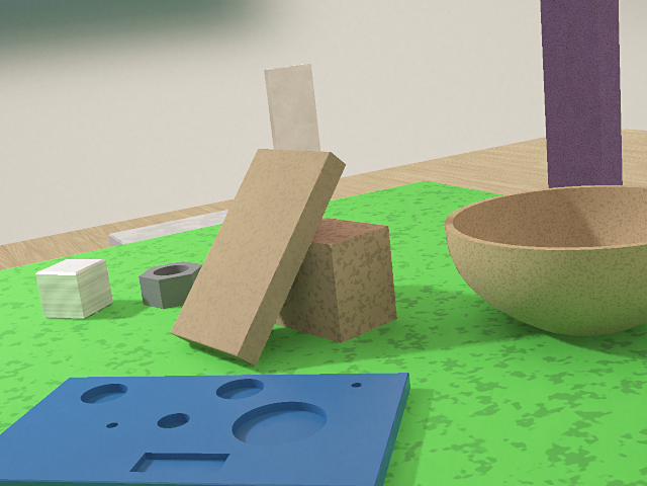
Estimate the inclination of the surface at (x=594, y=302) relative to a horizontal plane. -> Approximately 59°
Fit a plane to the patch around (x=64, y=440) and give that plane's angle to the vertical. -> Approximately 90°
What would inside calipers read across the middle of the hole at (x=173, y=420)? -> Approximately 0.015 m
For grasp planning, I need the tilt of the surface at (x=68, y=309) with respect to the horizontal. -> Approximately 90°
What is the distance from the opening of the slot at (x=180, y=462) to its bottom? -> Approximately 0.003 m
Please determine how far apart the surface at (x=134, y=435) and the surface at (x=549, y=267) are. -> Approximately 0.202 m
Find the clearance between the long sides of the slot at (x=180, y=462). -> Approximately 0.015 m
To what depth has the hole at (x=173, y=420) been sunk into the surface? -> Approximately 0.005 m
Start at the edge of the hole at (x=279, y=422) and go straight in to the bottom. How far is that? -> Approximately 0.004 m
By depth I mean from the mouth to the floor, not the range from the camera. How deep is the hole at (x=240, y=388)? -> Approximately 0.005 m
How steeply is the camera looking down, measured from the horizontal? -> Approximately 14°
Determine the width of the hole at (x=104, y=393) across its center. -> Approximately 0.023 m
